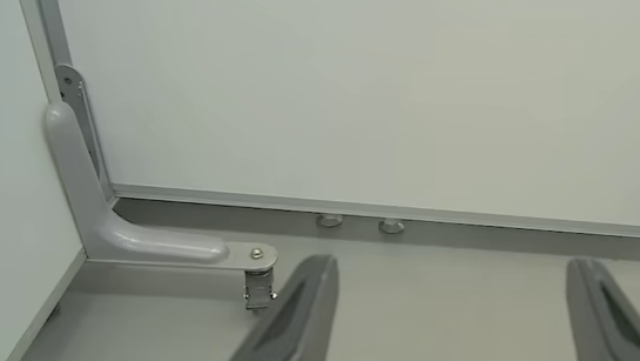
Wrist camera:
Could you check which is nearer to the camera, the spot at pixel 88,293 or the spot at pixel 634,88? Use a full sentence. Between the spot at pixel 634,88 and the spot at pixel 88,293, the nearer to the camera turns out to be the spot at pixel 634,88.
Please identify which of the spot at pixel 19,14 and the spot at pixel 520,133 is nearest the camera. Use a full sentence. Checking the spot at pixel 19,14 against the spot at pixel 520,133, the one with less depth is the spot at pixel 19,14.
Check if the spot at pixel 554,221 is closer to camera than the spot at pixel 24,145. No
